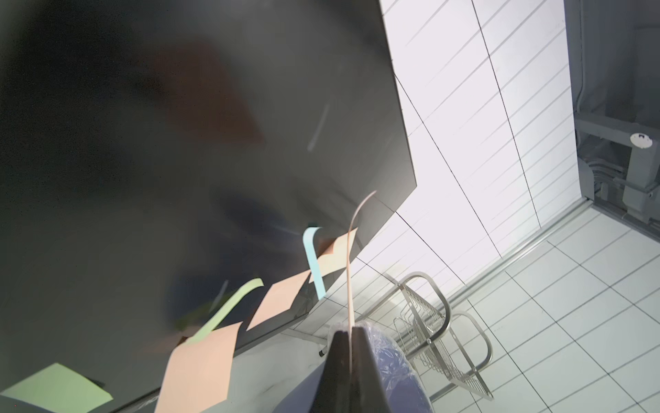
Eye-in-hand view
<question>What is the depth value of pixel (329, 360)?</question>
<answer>about 7.4 centimeters</answer>
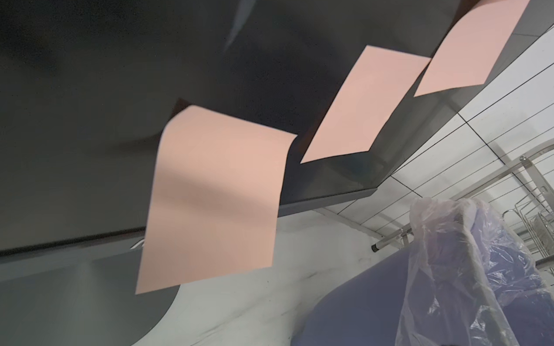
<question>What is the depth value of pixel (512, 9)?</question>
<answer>about 19.2 centimeters</answer>
